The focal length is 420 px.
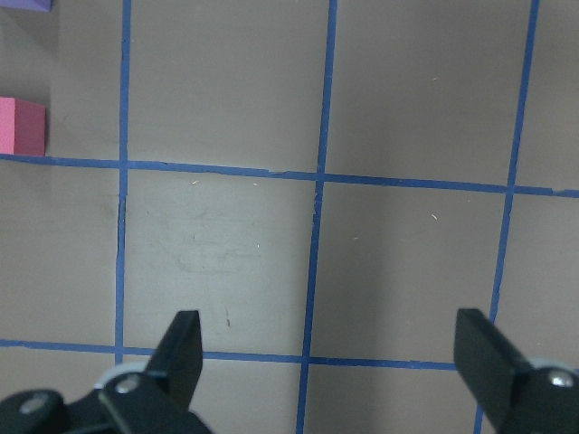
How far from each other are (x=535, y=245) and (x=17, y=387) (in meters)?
0.692

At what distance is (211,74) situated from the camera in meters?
0.505

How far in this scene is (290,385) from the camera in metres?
0.555

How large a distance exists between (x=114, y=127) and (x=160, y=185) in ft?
0.289

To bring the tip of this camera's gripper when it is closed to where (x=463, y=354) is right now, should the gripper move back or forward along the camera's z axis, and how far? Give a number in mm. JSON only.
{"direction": "back", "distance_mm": 23}

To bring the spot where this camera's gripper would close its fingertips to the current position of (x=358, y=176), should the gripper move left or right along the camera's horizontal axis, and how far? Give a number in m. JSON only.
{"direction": "right", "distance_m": 0.065}

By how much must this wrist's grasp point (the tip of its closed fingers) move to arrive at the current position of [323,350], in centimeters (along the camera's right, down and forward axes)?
(2.3, 13.7, 39.1)

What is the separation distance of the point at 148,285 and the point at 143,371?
17.77 inches

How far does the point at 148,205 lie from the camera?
0.521m

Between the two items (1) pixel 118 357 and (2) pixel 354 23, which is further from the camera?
(1) pixel 118 357

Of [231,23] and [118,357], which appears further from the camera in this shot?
[118,357]

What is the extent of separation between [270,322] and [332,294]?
3.46 inches

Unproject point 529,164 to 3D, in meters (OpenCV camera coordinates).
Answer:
(0.292, -0.065, 0.529)

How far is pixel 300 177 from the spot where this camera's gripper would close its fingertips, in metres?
0.374

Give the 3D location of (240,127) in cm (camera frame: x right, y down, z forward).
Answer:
(-6.9, -10.6, 51.4)

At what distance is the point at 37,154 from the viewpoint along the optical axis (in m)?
0.496

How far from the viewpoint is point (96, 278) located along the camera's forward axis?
20.88 inches

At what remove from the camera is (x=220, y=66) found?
50.4cm

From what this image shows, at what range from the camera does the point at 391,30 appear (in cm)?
50.5

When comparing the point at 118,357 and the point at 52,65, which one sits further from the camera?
the point at 118,357

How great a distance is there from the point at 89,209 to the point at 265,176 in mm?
220

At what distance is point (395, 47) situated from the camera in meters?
0.508

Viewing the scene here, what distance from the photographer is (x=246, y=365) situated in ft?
1.804

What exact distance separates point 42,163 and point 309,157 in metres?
0.325

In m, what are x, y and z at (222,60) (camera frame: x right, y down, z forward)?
(-0.089, -0.185, 0.503)
